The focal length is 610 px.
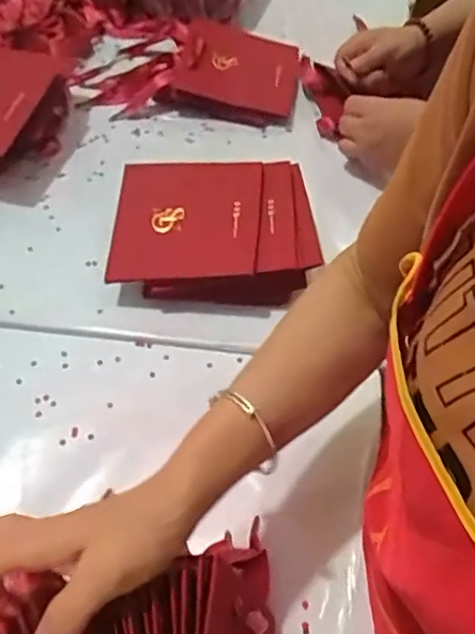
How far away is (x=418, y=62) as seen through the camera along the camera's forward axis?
737 mm

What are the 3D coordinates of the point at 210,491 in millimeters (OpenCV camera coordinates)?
(-14, 96, 328)

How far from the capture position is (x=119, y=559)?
0.294 metres

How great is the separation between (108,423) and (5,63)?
0.454 meters

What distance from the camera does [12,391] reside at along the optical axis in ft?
1.811

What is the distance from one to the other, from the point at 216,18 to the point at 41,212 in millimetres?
373

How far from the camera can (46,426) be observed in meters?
0.519

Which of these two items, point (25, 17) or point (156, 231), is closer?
point (156, 231)

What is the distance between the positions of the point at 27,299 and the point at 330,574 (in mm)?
374

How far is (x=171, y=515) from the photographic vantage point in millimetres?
312

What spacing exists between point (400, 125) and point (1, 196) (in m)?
0.426

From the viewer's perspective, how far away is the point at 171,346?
1.845 ft

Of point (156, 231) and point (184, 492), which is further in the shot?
point (156, 231)

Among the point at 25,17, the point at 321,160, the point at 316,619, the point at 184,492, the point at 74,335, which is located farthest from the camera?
the point at 25,17

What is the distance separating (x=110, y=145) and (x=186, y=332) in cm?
28.7

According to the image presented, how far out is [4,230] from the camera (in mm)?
641

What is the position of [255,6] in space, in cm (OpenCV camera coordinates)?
(2.8, -45.5, 92.8)

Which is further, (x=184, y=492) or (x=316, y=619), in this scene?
(x=316, y=619)

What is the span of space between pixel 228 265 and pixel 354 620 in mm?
309

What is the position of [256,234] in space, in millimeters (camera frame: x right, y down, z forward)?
(19, -76, 577)

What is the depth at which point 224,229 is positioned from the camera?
1.902 ft

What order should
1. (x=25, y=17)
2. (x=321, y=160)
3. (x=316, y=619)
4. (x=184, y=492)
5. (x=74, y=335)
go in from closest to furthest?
(x=184, y=492)
(x=316, y=619)
(x=74, y=335)
(x=321, y=160)
(x=25, y=17)

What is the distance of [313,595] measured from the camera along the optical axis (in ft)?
1.434
